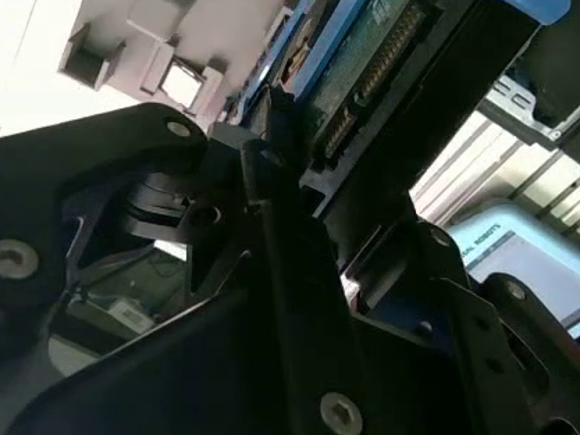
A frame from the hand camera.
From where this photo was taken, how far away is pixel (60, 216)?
Around 3.1 in
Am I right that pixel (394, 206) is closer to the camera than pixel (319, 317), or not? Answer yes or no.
No
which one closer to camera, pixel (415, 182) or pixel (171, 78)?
Pixel (415, 182)
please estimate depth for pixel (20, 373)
Around 2.7 in
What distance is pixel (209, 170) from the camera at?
Around 4.5 in
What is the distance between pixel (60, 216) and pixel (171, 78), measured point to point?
Around 17.1 in
